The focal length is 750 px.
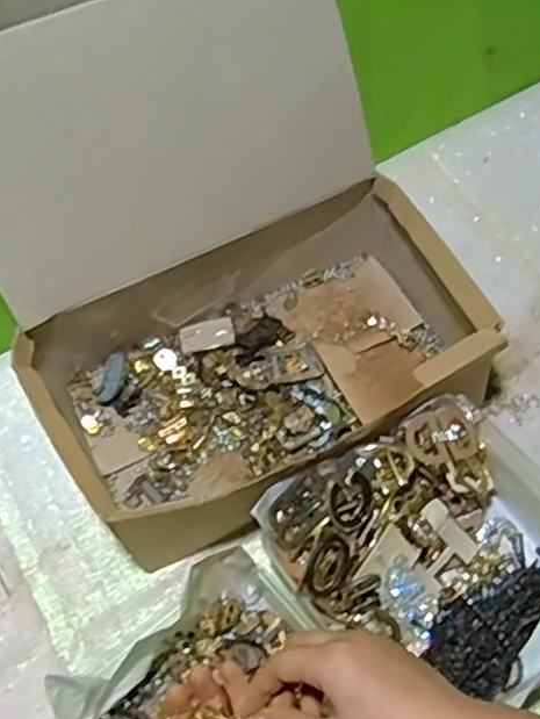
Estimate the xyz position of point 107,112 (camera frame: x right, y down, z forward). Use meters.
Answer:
(-0.116, -0.179, 0.577)

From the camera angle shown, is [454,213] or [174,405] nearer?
[174,405]

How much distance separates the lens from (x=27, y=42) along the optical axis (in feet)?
1.758

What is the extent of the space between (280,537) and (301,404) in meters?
0.142

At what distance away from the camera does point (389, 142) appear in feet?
2.690

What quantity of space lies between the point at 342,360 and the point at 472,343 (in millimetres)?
140

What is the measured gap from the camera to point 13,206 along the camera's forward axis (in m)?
0.567

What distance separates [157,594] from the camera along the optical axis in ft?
1.889

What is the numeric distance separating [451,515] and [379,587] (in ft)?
0.277

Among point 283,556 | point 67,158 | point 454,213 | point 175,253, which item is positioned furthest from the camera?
point 454,213

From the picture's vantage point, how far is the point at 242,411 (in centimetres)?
63.8

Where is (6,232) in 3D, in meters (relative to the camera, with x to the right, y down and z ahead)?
(-0.186, -0.089, 0.569)

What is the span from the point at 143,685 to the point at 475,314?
0.357 m

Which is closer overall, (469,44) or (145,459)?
(145,459)

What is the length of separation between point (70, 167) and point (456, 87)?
428 millimetres

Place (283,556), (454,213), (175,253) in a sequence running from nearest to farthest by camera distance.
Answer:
(283,556) → (175,253) → (454,213)

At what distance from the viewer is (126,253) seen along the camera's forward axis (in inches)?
24.38

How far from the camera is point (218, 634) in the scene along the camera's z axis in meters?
0.525

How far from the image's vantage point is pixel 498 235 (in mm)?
726

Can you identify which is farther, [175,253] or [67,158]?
[175,253]

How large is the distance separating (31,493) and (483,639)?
1.258ft

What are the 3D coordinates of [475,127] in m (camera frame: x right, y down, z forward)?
(0.219, -0.244, 0.795)

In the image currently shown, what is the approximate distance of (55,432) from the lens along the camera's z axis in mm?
553
